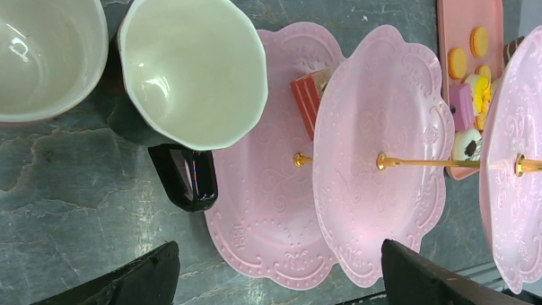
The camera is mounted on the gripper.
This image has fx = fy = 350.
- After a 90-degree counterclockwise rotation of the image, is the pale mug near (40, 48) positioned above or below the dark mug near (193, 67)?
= below
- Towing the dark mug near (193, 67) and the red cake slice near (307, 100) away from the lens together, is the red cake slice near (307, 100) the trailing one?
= no
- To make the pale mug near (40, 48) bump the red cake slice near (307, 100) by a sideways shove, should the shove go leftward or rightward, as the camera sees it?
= rightward
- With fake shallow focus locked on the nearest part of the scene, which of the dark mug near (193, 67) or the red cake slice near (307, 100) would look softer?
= the red cake slice
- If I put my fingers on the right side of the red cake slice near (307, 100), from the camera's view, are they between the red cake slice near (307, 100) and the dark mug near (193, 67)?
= no
